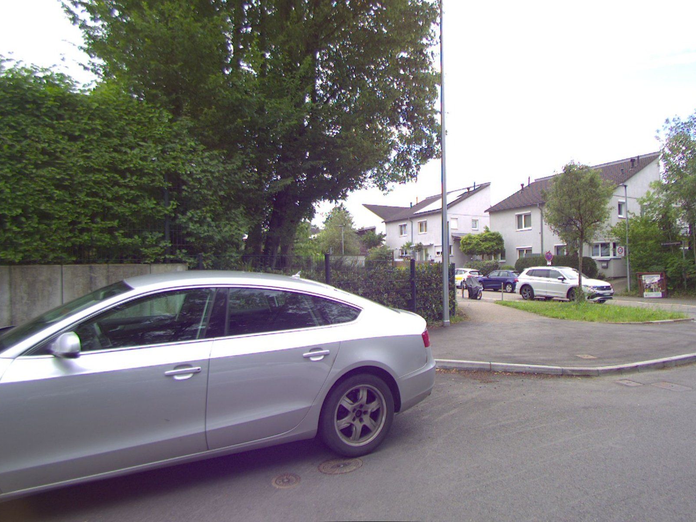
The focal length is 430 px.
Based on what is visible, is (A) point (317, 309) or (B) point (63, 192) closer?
(A) point (317, 309)

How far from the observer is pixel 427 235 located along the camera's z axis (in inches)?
1788

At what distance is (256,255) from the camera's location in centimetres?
992

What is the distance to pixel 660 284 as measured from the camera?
881 inches

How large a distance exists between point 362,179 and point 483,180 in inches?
1604

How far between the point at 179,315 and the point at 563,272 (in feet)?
62.4

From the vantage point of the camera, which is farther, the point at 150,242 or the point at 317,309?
the point at 150,242

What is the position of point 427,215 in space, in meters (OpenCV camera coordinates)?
(8.59, -4.65, 45.38)

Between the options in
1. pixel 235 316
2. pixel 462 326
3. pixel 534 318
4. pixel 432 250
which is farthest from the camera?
pixel 432 250

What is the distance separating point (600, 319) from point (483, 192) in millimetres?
37048

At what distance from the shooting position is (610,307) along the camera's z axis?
1245cm

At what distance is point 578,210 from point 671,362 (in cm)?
1062

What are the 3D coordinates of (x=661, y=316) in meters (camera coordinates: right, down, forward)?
(8.89, 1.50, 11.60)

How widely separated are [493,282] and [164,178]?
24246 mm

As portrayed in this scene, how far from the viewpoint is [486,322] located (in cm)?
1035

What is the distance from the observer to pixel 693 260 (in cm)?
2170

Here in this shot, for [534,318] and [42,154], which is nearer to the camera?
[42,154]

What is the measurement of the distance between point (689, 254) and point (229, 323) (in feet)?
87.5

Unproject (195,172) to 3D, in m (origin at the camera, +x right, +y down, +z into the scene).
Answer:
(-2.22, -1.25, 6.47)

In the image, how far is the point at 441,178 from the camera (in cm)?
1014

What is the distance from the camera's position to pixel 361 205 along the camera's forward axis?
7024 cm

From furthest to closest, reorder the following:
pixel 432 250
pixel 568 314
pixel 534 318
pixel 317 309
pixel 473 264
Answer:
1. pixel 432 250
2. pixel 473 264
3. pixel 568 314
4. pixel 534 318
5. pixel 317 309

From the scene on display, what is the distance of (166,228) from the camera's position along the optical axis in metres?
7.70
